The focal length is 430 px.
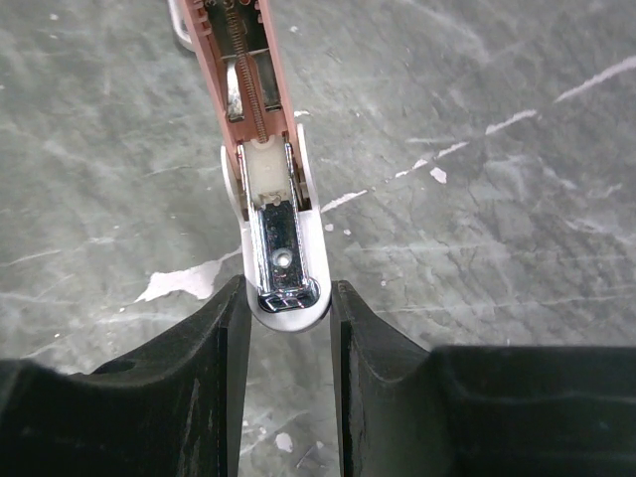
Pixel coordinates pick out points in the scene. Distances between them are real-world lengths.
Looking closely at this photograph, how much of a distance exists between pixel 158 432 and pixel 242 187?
0.091m

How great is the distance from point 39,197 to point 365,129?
157 millimetres

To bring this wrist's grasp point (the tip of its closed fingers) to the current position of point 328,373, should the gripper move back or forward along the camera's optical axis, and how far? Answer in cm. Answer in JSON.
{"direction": "forward", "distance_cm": 4.2}

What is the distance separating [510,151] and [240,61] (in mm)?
154

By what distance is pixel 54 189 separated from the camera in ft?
0.647

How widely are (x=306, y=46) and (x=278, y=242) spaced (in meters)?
0.130

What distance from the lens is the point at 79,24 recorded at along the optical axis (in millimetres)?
213

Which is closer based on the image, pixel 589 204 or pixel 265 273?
pixel 265 273

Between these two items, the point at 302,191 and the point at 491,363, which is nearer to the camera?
the point at 491,363

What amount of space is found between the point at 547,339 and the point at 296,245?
138 mm

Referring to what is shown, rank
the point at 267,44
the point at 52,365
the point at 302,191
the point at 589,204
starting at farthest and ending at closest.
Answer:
the point at 589,204 → the point at 52,365 → the point at 302,191 → the point at 267,44

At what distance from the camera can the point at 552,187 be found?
21.5 cm

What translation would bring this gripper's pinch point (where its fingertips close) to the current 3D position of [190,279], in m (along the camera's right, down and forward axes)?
(-0.049, 0.001, 0.045)

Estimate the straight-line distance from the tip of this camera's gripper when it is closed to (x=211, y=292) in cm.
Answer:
6.0

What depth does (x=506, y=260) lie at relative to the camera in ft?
0.677

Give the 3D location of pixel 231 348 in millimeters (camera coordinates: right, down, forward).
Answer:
(-22, 28, 110)

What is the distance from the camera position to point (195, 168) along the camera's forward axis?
0.204m

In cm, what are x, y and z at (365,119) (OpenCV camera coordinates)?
(2.3, -5.9, 21.4)

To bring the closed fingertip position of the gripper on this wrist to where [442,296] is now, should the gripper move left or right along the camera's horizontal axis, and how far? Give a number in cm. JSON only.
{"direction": "right", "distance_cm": 6.6}

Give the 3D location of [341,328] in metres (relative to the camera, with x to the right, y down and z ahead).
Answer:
(0.006, 0.022, 0.108)

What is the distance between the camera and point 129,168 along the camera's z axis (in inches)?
7.94

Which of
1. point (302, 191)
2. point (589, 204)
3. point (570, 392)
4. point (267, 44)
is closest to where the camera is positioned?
point (570, 392)

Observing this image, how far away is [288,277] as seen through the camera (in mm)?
134

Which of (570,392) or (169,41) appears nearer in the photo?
(570,392)

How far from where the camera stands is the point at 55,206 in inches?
7.72

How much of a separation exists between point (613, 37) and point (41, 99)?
29.8cm

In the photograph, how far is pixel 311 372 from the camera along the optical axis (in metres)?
0.191
